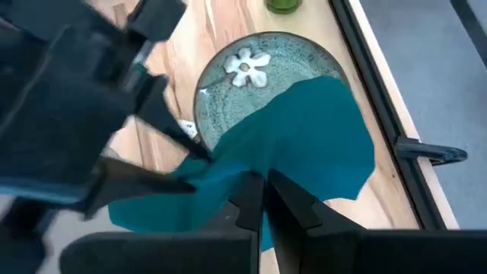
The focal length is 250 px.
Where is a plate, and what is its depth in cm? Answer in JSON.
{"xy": [301, 61], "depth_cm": 35.0}
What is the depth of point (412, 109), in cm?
114.1
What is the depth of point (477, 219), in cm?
102.4
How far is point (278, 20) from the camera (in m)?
0.382
